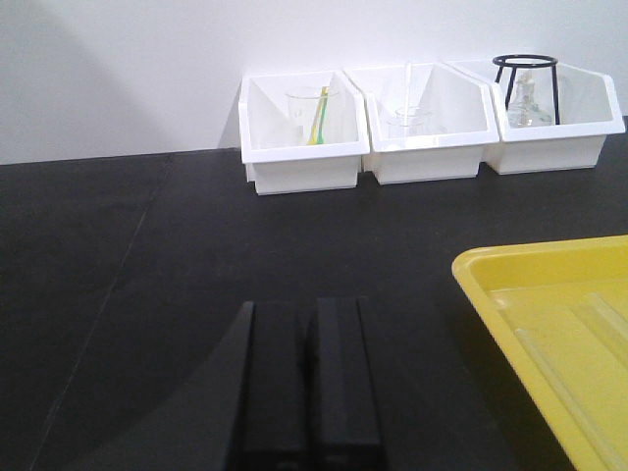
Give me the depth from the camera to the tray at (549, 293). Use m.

It's about 0.411 m away.

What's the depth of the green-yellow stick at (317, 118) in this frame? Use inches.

I'd estimate 27.3 in.

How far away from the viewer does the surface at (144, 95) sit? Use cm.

The depth is 76.9 cm.

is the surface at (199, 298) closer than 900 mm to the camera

yes

